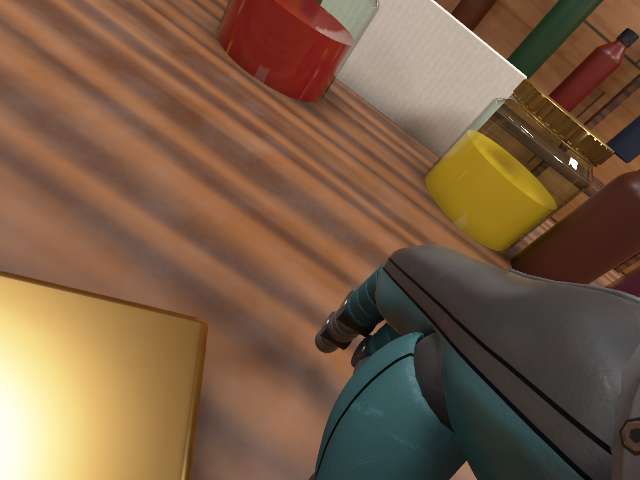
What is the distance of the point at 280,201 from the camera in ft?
1.078

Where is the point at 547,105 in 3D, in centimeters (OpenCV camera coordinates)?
(25.1, -14.8, 43.7)

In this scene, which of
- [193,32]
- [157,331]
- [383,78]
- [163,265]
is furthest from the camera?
[383,78]

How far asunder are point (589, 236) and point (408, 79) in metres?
0.354

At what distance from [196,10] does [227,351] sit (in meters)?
0.483

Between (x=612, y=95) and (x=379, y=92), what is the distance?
5.542 ft

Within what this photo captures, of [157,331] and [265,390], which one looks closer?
[157,331]

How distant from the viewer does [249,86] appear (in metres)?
0.447

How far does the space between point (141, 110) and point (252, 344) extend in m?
0.207

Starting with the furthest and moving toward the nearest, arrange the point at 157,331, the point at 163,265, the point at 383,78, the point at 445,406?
the point at 383,78 → the point at 163,265 → the point at 157,331 → the point at 445,406

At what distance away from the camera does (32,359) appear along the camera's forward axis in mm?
123

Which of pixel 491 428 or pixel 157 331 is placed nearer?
pixel 491 428

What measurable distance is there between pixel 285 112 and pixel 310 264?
231mm

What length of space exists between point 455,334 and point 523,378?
1.8 centimetres

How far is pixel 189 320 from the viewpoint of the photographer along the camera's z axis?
6.39 inches

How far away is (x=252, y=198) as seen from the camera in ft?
1.018

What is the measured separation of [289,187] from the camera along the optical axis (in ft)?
1.151

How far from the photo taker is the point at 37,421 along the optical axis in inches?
4.48

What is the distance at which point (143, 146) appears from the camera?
0.921 ft

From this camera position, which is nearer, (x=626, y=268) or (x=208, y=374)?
(x=208, y=374)

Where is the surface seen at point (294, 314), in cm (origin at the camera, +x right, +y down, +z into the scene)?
(-1.6, 4.8, 25.3)

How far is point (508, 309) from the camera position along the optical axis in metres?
0.072

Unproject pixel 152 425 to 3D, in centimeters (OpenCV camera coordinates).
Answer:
(-5.5, 6.1, 12.9)
